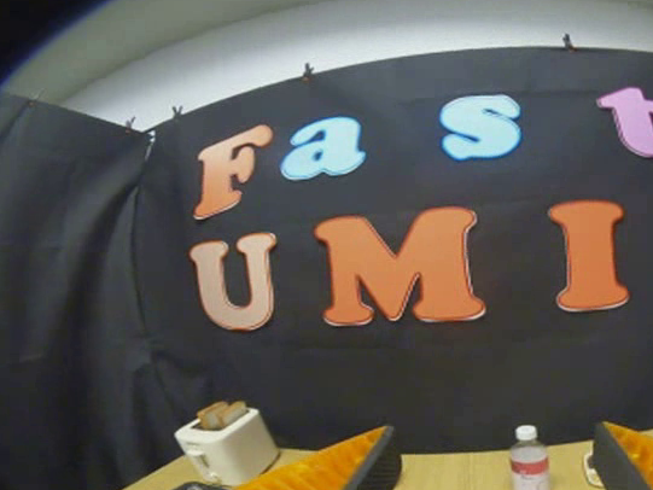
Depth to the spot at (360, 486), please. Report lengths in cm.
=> Depth: 8.7 centimeters.
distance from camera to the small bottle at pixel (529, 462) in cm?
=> 37.4 centimeters or so.
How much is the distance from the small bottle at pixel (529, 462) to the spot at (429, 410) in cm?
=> It's about 27.7 centimeters.
